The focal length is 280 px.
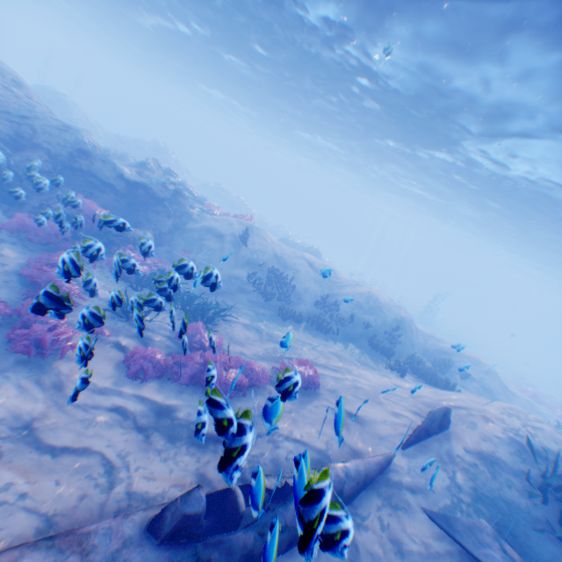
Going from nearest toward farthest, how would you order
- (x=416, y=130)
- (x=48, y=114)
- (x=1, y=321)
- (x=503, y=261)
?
(x=1, y=321) → (x=48, y=114) → (x=416, y=130) → (x=503, y=261)

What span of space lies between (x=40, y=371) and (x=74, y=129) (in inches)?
419

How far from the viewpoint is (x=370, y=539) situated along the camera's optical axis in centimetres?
532

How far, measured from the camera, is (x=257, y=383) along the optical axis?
8352 millimetres

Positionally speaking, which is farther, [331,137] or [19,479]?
[331,137]

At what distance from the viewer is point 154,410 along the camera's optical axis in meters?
6.79

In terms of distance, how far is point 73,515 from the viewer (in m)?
4.47

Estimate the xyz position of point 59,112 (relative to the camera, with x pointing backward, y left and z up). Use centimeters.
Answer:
(-2552, 2013, 1527)

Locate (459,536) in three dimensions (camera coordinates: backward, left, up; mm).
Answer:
(-5418, -3445, -4935)

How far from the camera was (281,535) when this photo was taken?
15.8 ft

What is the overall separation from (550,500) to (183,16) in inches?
1099

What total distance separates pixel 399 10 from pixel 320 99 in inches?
456

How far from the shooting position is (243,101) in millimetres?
31766

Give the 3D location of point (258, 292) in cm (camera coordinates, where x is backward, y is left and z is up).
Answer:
(-1508, 120, -64)

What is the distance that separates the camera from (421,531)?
549 centimetres

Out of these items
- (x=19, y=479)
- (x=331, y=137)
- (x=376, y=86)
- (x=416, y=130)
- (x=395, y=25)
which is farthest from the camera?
(x=331, y=137)

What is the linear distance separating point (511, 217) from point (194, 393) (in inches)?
1145

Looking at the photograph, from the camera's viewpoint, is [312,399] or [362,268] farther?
[362,268]

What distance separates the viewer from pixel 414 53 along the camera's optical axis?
10945 mm

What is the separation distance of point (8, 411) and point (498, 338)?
7015cm

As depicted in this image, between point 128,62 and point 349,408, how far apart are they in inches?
2321

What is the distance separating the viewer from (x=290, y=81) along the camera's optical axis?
19.7m

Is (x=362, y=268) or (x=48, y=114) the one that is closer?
(x=48, y=114)
